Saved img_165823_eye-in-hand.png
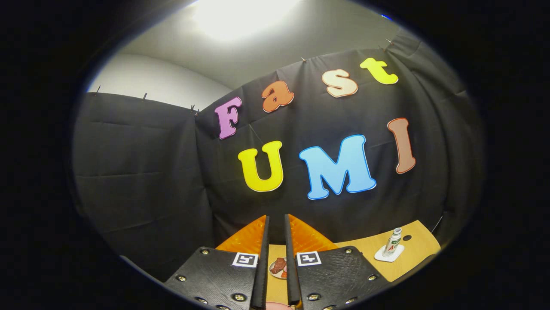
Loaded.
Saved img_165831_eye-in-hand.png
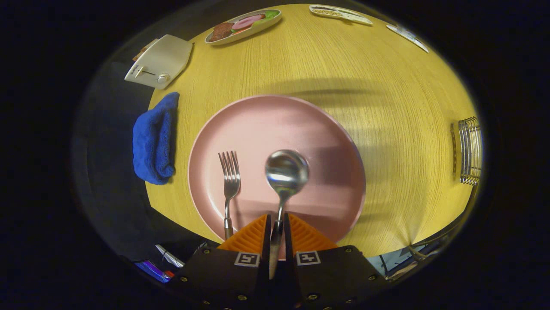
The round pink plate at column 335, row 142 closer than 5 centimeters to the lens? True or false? false
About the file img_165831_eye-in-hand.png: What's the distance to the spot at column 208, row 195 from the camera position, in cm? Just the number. 17.1
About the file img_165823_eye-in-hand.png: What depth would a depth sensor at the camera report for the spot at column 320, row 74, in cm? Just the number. 62.8
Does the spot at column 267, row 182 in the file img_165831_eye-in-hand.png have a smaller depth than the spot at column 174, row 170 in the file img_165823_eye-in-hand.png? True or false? true
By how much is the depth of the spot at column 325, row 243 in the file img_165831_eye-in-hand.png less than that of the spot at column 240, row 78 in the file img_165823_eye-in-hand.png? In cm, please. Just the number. 189.7
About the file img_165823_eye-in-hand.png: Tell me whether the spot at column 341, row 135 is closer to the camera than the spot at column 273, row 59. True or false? true
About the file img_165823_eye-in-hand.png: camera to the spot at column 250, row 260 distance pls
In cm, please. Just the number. 6.1
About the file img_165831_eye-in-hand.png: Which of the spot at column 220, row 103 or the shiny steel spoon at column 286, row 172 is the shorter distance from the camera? shiny steel spoon at column 286, row 172
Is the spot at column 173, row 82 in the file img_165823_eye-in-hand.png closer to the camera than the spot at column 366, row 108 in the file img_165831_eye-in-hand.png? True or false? false
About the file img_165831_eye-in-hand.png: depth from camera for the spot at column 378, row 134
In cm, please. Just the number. 12.1
